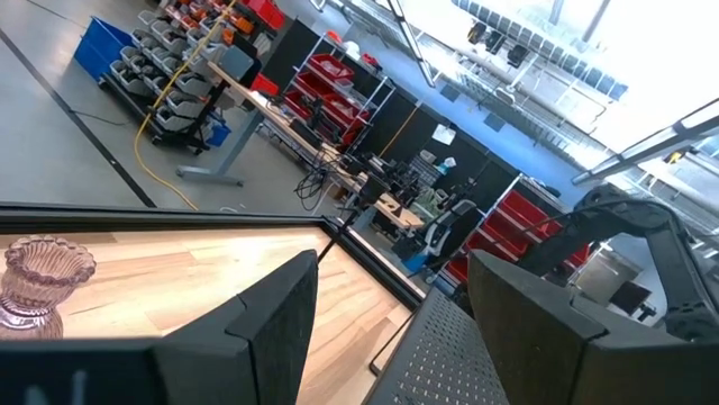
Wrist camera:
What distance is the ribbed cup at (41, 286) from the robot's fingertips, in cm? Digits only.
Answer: 19.1
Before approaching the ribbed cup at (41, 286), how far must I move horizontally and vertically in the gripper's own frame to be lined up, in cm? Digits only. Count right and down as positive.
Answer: -17.5, 4.6
